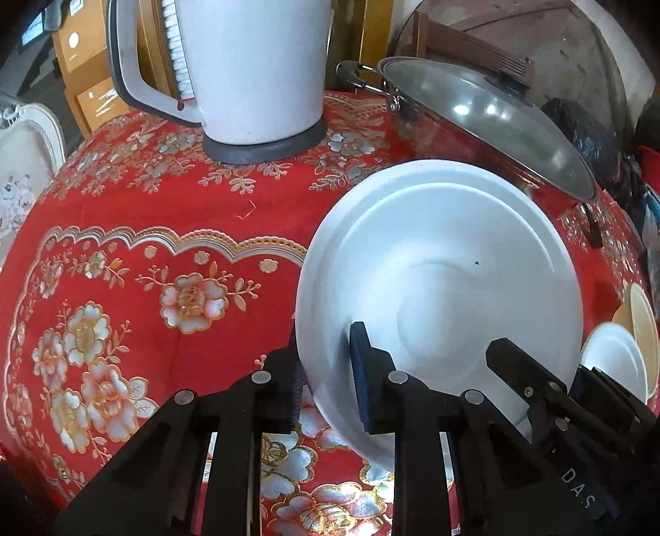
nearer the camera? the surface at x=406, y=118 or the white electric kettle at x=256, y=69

It looks like the white electric kettle at x=256, y=69 is nearer.

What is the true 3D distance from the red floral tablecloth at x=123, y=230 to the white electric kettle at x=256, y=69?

It's about 6.9 in.

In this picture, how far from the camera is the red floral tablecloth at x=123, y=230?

Approximately 6.7 in.

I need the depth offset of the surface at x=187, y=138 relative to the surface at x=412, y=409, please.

Depth difference is 7.0 in.

